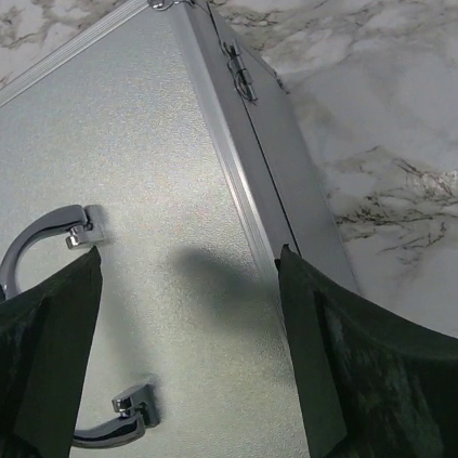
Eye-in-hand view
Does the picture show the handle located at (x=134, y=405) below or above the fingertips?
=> below
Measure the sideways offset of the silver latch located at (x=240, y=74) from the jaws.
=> 0.023m right
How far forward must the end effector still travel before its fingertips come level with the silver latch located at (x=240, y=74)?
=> 0.092m
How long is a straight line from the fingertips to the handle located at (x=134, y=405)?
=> 0.068m
